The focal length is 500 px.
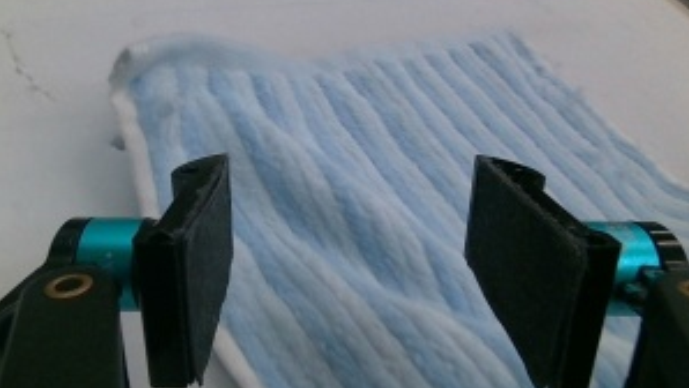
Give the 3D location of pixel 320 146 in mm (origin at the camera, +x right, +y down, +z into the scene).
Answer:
(-10, -18, 192)

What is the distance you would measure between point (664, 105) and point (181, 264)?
358 mm

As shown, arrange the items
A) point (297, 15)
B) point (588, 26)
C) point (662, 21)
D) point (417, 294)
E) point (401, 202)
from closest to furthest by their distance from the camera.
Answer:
point (417, 294) < point (401, 202) < point (297, 15) < point (588, 26) < point (662, 21)

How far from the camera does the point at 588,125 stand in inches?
11.15

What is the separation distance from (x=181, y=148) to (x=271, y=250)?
4.5cm

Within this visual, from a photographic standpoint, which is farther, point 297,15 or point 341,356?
point 297,15

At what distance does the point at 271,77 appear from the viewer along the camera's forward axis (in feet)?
0.665

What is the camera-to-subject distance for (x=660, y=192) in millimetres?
270

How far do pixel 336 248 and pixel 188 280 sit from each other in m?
0.103

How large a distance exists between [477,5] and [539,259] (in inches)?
11.04

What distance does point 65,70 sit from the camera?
0.169m

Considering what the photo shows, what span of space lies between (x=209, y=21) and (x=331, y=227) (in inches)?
4.36

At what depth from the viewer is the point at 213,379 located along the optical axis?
130 mm

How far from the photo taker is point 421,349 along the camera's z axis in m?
0.157

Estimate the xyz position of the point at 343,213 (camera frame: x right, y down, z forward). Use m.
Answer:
(-0.001, 0.007, 0.175)

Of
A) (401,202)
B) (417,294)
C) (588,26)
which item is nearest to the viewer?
(417,294)

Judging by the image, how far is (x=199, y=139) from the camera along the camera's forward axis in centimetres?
16.8

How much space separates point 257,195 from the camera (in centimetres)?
16.9

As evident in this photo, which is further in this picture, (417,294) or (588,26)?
(588,26)

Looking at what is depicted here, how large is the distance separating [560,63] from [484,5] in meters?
0.060

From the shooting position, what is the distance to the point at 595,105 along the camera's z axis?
0.984ft

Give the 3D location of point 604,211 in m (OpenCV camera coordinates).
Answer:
(0.119, 0.008, 0.241)

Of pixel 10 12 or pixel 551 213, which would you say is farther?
pixel 10 12
